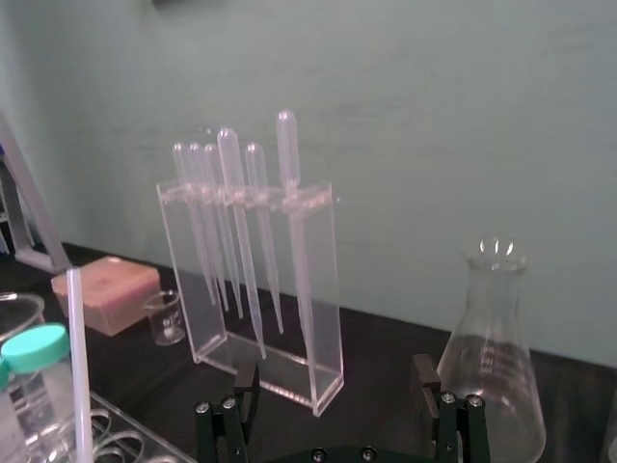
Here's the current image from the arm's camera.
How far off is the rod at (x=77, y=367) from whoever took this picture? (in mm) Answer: ~197 mm
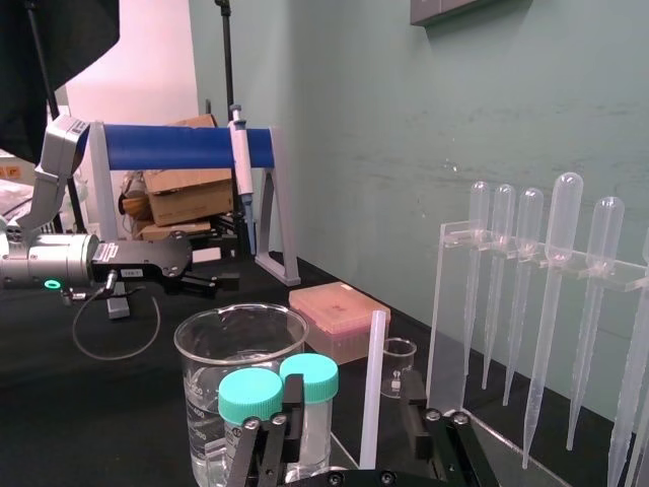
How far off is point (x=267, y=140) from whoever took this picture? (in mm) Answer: ~696 mm
